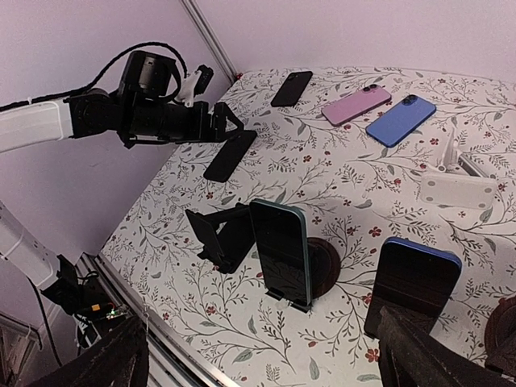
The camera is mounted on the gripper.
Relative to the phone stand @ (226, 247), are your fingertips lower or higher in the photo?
lower
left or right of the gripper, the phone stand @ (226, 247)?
left
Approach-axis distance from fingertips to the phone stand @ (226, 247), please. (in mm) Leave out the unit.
272
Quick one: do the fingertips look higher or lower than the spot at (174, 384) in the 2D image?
higher
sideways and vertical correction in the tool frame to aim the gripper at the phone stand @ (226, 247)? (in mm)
left by 49 and down by 164
